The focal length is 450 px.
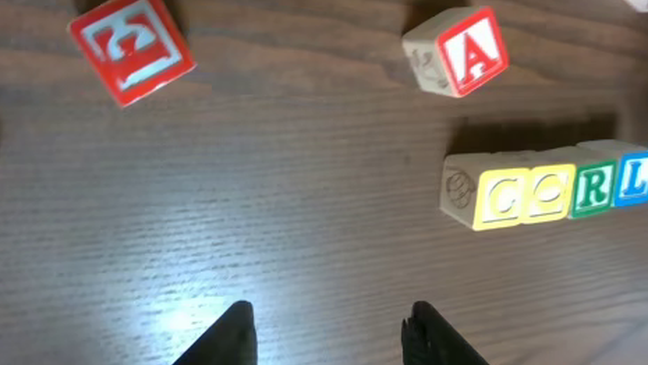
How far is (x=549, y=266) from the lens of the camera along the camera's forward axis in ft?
0.946

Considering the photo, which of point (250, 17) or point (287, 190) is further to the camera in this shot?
point (287, 190)

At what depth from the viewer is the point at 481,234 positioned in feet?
0.853

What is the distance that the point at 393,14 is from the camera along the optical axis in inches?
7.99

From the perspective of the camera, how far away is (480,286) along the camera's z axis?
27.2 cm

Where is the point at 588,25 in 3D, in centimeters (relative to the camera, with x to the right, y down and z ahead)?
(14.5, -8.6, 24.3)

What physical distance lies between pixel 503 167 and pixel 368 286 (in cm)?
9.2

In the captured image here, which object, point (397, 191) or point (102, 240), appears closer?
point (102, 240)

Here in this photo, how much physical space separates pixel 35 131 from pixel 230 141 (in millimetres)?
73

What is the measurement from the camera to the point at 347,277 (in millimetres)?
237

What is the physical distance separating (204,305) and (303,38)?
13.0 cm

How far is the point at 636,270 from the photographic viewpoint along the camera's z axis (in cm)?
32.2

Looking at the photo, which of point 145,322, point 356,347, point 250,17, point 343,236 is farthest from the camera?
point 356,347

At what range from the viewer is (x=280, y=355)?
23.7 cm

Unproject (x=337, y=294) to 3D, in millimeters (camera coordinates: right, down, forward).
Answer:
(7, 58, 238)

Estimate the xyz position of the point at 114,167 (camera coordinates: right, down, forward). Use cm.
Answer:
(-8.4, -0.6, 18.2)

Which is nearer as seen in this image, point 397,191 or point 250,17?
point 250,17

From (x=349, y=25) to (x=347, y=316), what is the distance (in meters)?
0.149

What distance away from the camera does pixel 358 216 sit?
0.228 metres

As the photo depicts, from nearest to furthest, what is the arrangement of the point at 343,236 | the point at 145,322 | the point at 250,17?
the point at 250,17, the point at 145,322, the point at 343,236

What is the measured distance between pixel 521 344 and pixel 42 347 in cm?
27.6

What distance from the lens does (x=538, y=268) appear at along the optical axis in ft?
0.935

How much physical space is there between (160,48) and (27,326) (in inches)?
5.19
